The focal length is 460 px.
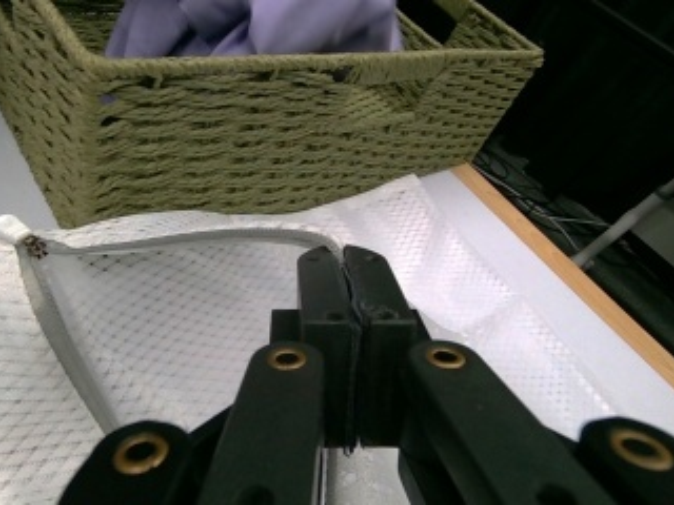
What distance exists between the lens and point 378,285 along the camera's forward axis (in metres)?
0.09

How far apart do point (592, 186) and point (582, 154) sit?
0.13 meters

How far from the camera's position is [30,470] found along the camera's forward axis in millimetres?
169

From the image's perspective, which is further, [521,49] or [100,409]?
[521,49]

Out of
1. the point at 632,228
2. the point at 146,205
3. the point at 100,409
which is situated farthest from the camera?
the point at 632,228

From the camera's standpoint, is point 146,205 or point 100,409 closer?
point 100,409

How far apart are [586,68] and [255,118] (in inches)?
72.25

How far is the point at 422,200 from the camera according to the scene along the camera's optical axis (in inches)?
14.68

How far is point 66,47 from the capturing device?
0.520 ft

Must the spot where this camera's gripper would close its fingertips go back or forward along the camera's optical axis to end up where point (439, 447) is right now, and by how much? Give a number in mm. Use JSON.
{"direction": "back", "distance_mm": 51}

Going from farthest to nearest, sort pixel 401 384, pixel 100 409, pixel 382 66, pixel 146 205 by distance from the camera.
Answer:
1. pixel 382 66
2. pixel 146 205
3. pixel 100 409
4. pixel 401 384

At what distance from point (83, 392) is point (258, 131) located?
0.488 ft

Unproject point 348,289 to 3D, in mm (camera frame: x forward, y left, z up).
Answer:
(93, -2, -7)

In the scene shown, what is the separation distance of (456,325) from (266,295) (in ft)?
0.45

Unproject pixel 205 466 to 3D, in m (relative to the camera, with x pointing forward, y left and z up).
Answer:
(0.060, 0.018, -0.029)

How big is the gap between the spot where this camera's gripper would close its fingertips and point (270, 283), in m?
0.15

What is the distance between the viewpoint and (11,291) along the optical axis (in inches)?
7.22

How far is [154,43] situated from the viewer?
0.28 metres

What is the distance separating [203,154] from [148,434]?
186 mm

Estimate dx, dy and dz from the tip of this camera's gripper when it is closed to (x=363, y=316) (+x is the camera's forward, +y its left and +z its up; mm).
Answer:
(-31, -5, -5)

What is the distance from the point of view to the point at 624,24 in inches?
38.01

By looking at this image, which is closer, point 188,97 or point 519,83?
point 188,97

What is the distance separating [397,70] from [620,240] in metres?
1.84

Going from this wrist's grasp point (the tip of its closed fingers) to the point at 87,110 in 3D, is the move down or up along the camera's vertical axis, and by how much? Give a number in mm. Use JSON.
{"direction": "up", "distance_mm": 60}

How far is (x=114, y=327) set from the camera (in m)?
0.21

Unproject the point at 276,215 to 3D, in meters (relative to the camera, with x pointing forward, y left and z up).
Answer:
(0.307, 0.041, 0.025)

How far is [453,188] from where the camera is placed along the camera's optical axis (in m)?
0.43
